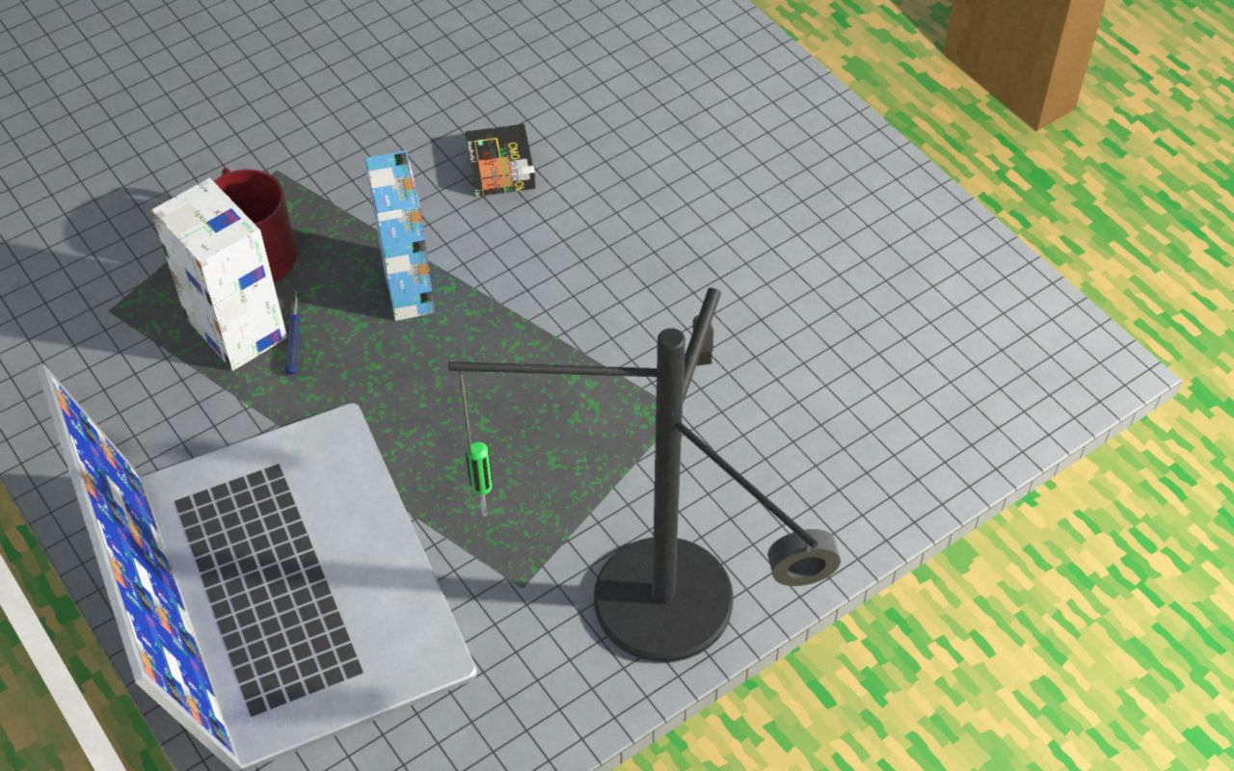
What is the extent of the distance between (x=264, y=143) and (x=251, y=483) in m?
0.501

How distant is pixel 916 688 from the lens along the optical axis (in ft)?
8.806

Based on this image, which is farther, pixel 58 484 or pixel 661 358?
pixel 58 484

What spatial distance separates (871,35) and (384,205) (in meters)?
2.002

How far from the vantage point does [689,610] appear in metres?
1.690

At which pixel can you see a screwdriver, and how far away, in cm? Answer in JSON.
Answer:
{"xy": [479, 471], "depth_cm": 146.9}

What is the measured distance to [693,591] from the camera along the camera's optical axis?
170.3 centimetres

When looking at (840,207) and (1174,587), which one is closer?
(840,207)

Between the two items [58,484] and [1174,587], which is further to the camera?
[1174,587]

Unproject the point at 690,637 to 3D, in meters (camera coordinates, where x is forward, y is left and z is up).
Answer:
(1.673, -0.071, -0.242)

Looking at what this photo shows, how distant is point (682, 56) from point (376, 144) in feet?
1.308

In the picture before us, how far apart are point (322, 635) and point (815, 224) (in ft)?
2.439

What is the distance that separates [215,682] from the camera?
164.9 cm

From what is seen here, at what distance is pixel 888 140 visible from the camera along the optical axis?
208.9 centimetres

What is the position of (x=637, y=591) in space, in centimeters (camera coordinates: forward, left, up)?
(170.4, -2.0, -20.1)

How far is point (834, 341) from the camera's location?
6.253 feet

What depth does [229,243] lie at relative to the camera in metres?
1.760

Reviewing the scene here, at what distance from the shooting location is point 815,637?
2.738m
